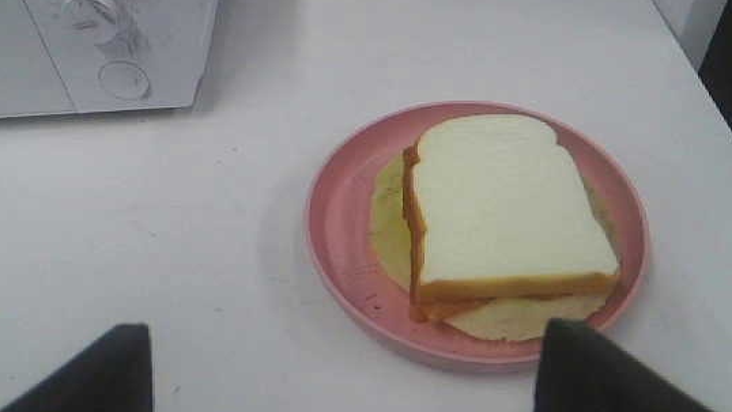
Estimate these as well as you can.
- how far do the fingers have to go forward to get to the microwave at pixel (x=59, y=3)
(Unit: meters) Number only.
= 0.381
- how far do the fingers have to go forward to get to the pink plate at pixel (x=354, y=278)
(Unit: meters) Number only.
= 0.276
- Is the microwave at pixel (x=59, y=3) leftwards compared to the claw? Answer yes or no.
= Yes
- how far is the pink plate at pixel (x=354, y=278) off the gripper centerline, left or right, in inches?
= right 0.5
